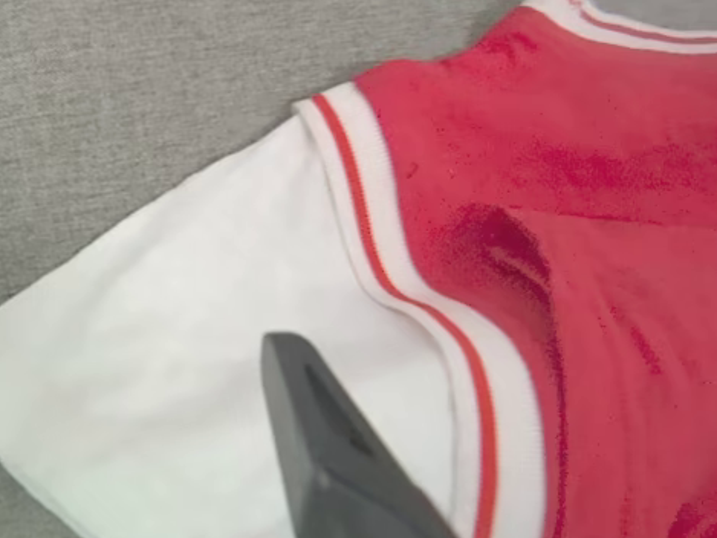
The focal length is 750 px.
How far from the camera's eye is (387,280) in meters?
0.209

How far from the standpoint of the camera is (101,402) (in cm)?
17.3

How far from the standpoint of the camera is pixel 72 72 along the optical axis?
186mm

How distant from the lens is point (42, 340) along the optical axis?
0.170 meters

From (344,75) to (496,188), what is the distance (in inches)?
2.11

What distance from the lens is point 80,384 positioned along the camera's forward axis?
172 millimetres

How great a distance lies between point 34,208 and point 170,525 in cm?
8.5

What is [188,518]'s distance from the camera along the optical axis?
0.590 ft

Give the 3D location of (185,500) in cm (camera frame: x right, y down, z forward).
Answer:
(-4.1, 5.6, 17.9)

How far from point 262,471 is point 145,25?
0.402 ft

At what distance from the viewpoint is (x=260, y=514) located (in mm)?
185

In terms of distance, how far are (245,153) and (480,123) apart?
0.232 feet

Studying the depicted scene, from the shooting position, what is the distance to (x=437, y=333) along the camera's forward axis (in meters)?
0.198

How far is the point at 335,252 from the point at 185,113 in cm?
5.5

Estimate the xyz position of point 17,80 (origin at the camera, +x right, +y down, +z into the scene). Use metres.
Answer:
(-0.087, -0.050, 0.179)

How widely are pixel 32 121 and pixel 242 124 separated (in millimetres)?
57

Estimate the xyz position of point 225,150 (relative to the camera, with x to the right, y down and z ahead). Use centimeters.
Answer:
(-3.5, -3.2, 20.1)

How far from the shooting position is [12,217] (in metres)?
0.173
